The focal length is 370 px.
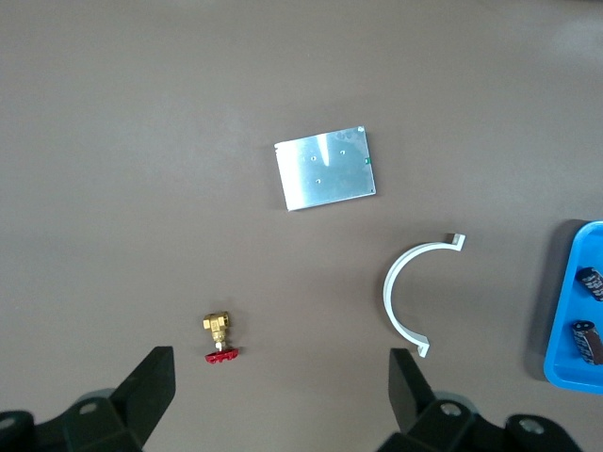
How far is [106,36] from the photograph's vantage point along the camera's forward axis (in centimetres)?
55.2

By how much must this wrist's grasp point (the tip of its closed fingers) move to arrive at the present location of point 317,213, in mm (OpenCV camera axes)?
(30, -88, 407)

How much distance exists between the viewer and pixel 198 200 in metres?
0.575

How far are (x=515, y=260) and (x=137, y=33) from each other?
68.1 centimetres

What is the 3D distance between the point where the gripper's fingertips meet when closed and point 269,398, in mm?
498

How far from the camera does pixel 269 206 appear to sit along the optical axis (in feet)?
1.878

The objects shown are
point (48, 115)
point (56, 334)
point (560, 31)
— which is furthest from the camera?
point (56, 334)

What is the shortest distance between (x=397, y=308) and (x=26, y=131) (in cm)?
65.1

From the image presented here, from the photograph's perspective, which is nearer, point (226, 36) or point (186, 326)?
point (226, 36)

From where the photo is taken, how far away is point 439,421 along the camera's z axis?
9.9 centimetres

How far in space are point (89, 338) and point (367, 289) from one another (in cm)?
47.1

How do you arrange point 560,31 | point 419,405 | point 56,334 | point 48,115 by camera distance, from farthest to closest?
point 56,334 > point 48,115 > point 560,31 > point 419,405

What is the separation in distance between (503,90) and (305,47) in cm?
30.3

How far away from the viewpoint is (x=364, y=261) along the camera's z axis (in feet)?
1.891

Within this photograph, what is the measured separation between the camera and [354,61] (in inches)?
21.43

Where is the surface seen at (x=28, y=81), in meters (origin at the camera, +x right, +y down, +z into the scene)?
(-0.429, -0.231, 0.563)

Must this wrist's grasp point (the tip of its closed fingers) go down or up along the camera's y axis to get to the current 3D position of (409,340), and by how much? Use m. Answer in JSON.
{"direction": "down", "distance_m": 0.108}

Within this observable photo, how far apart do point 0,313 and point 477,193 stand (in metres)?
0.800

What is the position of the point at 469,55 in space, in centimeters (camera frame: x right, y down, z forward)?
(24.5, -26.0, 53.8)

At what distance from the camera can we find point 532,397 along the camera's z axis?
0.593 m

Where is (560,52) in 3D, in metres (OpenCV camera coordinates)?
(0.377, -0.262, 0.534)

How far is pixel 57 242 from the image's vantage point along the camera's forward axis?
590 mm

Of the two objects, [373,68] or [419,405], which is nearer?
[419,405]

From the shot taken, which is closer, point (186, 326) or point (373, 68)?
point (373, 68)

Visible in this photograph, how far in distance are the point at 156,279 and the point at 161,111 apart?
26.6 centimetres

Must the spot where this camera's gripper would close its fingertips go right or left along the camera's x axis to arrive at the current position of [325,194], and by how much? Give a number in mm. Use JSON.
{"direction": "right", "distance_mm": 41}

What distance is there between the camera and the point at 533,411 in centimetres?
59.6
